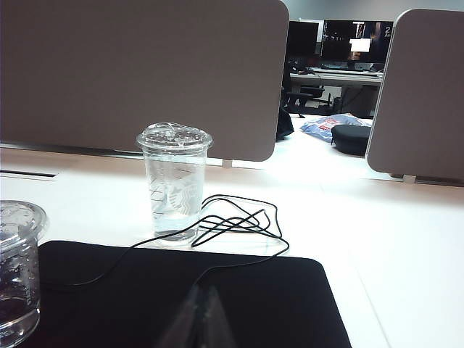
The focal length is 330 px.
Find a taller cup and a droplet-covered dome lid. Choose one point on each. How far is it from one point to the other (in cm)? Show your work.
Taller cup: pixel (175, 148), depth ≈ 38.8 cm
Droplet-covered dome lid: pixel (164, 137), depth ≈ 40.6 cm
Difference in the image plane ≈ 2.2 cm
Depth difference = 40.6 - 38.8 = 1.8 cm
Distance = √(difference in the image plane² + depth difference²) = √(2.2² + 1.8²) = 2.8 cm
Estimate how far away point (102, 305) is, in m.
0.33
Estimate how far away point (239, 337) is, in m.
0.31
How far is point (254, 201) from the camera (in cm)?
59.1
